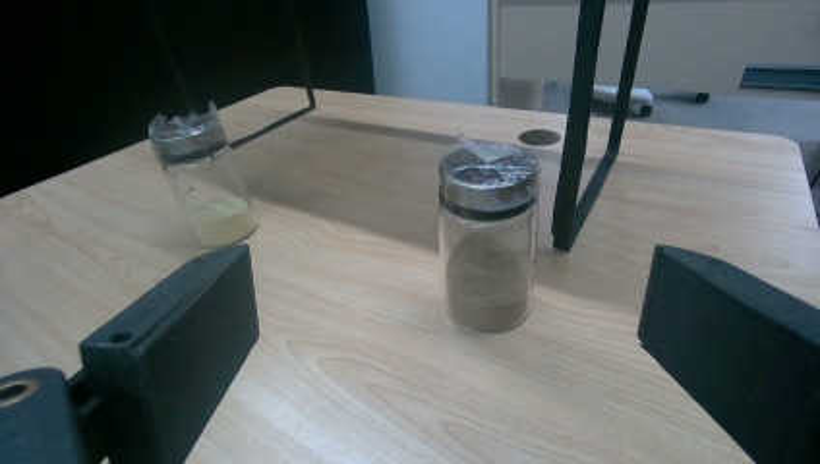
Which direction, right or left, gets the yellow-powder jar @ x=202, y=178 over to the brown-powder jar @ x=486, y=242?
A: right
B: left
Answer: A
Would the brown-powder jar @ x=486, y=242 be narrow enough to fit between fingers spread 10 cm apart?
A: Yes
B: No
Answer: A
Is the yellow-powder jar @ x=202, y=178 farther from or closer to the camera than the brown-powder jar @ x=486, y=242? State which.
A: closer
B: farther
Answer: B
